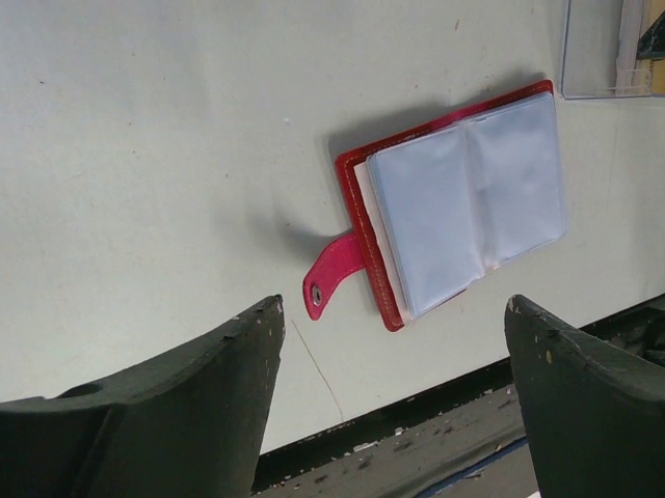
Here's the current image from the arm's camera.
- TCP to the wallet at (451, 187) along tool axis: 0.11 meters.
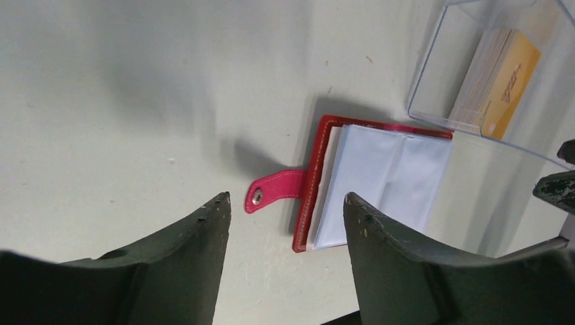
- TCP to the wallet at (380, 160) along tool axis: 0.06 meters.
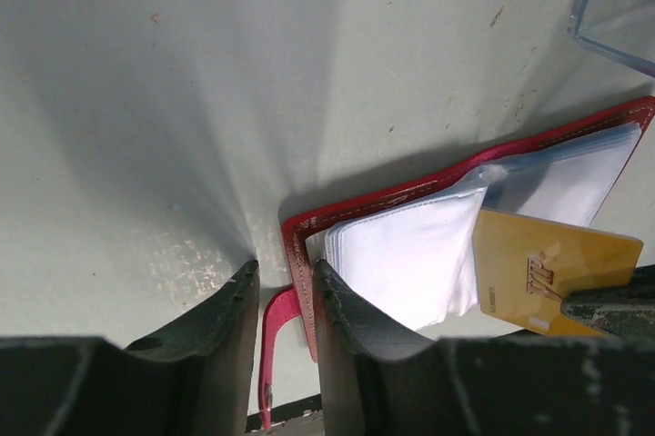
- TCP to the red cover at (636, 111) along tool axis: 0.05 meters.
